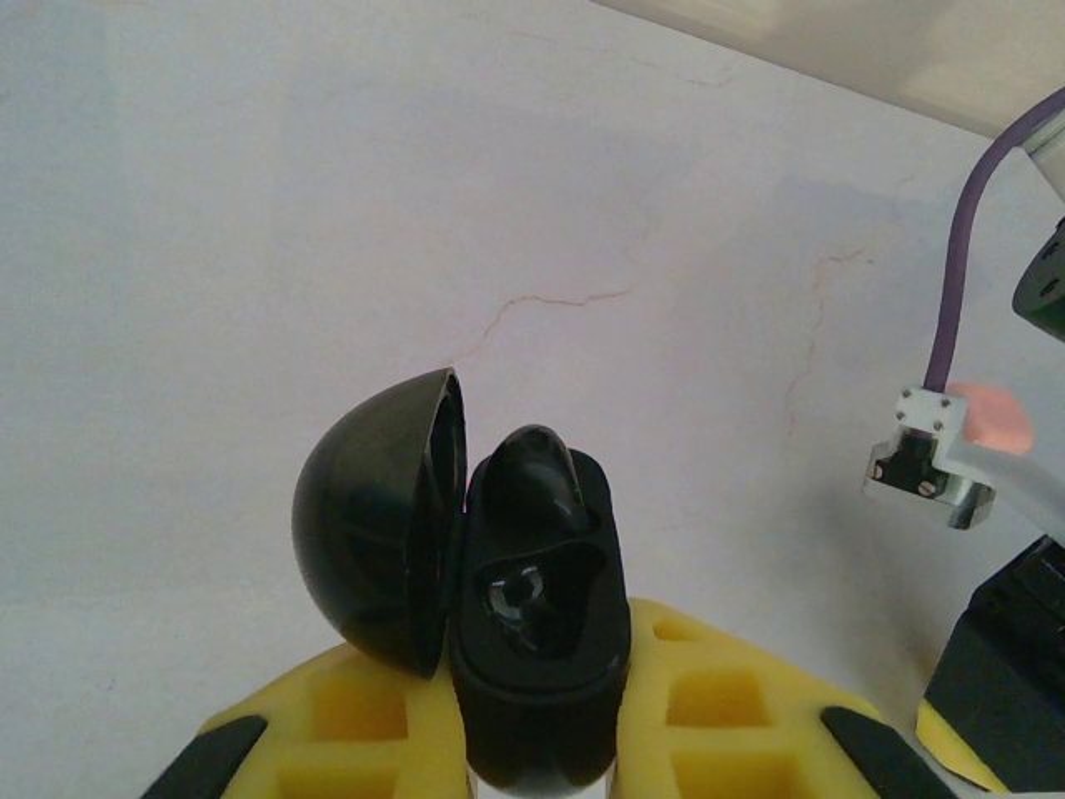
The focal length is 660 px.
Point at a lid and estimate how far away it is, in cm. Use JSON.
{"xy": [383, 481], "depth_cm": 6.8}
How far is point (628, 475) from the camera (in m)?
0.275
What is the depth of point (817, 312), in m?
0.396
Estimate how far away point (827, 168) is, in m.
0.503
